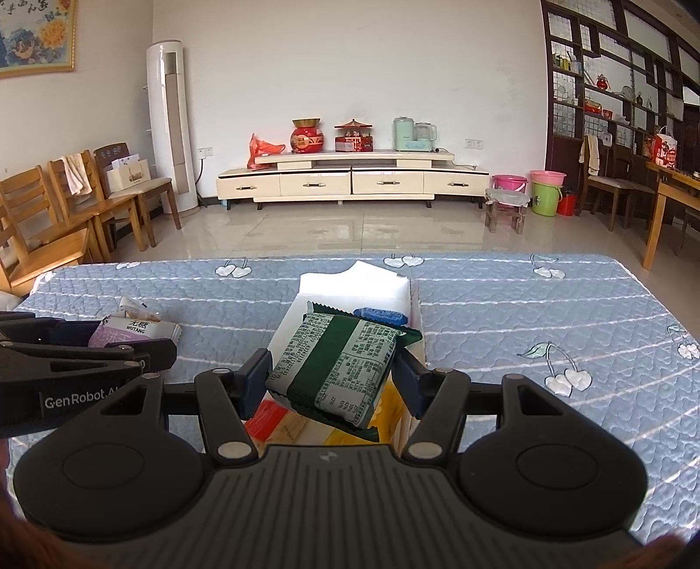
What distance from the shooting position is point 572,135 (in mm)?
2395

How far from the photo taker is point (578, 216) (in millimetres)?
2446

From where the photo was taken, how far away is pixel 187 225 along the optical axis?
8.406 feet

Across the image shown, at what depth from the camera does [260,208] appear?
111.98 inches

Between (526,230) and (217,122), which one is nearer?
(526,230)

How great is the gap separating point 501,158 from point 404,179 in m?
0.987

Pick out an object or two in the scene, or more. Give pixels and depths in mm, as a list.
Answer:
- green packet (337,366): 117 mm

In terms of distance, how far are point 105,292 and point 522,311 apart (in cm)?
69.4

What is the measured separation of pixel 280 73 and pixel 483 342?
9.460 ft

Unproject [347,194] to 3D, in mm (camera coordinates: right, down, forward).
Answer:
(47, -706, 2651)

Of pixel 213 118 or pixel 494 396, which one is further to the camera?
pixel 213 118

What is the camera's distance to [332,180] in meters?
2.601

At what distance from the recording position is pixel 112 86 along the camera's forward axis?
1884 mm

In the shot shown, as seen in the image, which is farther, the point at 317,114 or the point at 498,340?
the point at 317,114

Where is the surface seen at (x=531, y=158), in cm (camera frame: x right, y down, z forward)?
(177.5, -113.9, 254.8)

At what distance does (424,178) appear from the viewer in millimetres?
2552

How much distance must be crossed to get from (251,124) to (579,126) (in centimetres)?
317.1

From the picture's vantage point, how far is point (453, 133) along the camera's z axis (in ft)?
8.383
